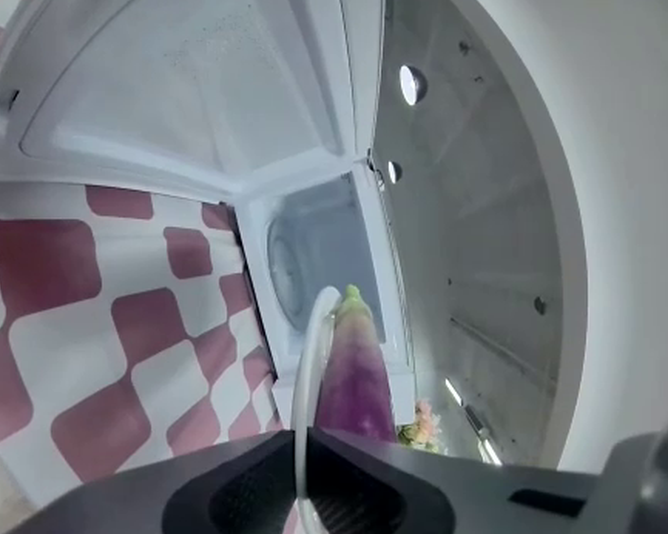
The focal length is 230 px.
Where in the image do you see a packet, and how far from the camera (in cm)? not in the image
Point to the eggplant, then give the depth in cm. (355,377), 12 cm
